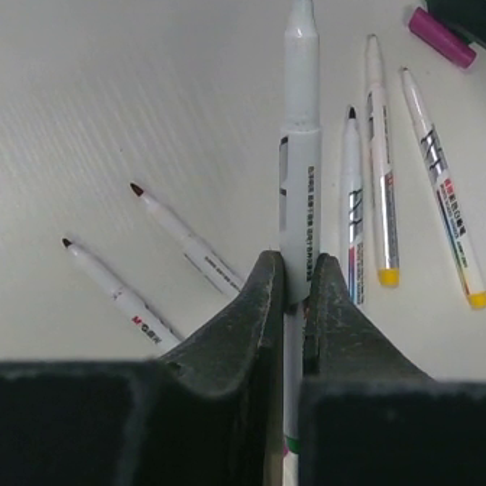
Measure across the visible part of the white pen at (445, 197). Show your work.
Actual span ≈ 13.0 cm
Opposite edges: (405, 69), (480, 307)
Apparent span = √((480 − 405)² + (307 − 69)²) = 250 px
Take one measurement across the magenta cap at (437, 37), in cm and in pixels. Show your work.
Actual span ≈ 4.0 cm
Opposite edges: (412, 16), (470, 63)
Apparent span = √((470 − 412)² + (63 − 16)²) = 75 px
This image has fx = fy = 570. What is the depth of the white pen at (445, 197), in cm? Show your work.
Depth = focal length × actual span / apparent span = 570 × 13.0 / 250 = 29.6 cm
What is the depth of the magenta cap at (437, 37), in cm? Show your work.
Depth = focal length × actual span / apparent span = 570 × 4.0 / 75 = 30.4 cm
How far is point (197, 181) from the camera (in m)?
0.26
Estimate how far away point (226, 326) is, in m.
0.10
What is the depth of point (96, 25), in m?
0.26
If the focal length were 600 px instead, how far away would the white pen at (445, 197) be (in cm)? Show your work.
Depth = focal length × actual span / apparent span = 600 × 13.0 / 250 = 31.2 cm
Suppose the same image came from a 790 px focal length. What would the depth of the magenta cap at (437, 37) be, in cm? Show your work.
Depth = focal length × actual span / apparent span = 790 × 4.0 / 75 = 42.1 cm
